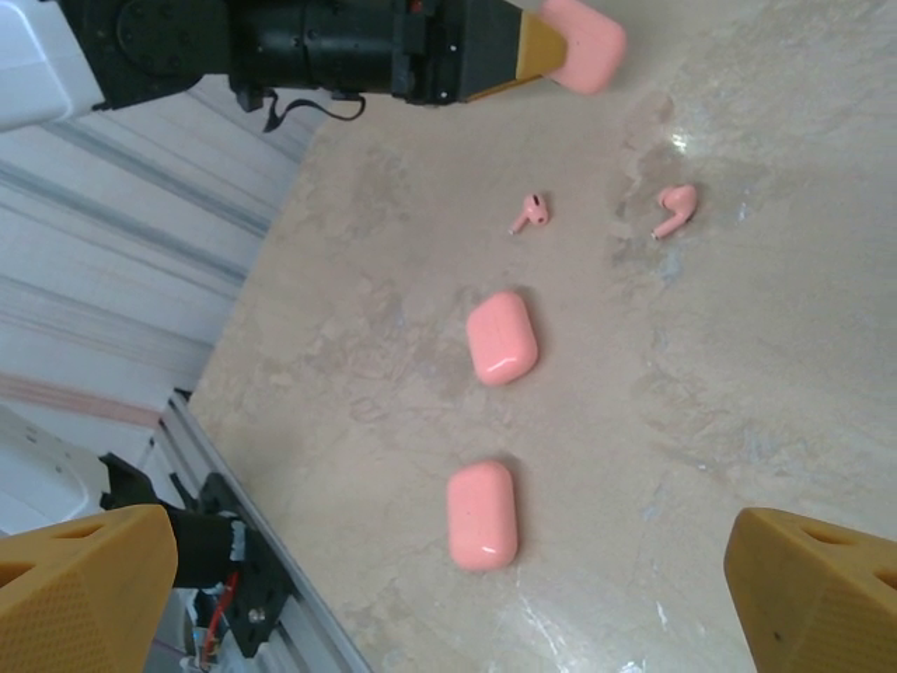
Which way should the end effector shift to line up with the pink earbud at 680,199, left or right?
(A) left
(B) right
(B)
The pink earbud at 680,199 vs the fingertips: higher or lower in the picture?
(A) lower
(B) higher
(B)
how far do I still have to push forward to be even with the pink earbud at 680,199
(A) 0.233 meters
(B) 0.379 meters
(A)
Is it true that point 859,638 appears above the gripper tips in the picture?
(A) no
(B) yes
(A)
